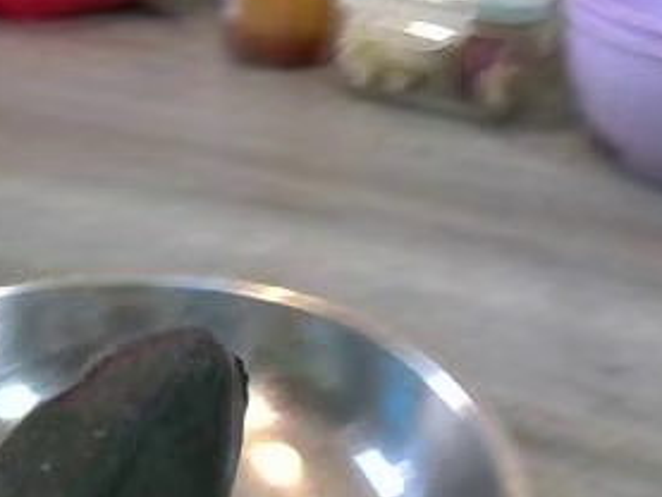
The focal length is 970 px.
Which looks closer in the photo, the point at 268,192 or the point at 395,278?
the point at 395,278

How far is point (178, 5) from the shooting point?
0.598 meters

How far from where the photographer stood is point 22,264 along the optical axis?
1.043ft

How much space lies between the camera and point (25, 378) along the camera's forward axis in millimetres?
230

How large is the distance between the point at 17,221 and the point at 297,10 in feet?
0.686

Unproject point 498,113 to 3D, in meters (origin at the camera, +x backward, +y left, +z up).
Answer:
(-0.460, -0.080, 0.064)

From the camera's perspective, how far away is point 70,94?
457 millimetres

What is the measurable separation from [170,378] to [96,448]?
0.043ft

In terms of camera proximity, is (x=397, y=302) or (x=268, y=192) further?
(x=268, y=192)

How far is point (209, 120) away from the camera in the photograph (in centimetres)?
44.3

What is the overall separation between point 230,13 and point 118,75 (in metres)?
0.066

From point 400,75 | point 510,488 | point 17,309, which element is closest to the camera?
point 510,488

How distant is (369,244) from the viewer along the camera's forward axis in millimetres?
343

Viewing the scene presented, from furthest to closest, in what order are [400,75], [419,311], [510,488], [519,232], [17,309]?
1. [400,75]
2. [519,232]
3. [419,311]
4. [17,309]
5. [510,488]

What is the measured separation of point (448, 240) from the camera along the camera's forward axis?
350 millimetres

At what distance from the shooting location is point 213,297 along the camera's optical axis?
0.239 metres

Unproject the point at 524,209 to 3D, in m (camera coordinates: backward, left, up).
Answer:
(-0.378, -0.076, 0.016)

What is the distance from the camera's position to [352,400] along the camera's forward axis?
21.6cm

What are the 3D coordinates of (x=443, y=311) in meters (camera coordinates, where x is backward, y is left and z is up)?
(-0.303, -0.035, -0.020)

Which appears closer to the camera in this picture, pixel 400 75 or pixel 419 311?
pixel 419 311

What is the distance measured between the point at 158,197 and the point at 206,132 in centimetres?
6.8

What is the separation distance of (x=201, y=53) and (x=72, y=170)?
0.520 ft

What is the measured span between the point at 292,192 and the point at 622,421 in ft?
0.559
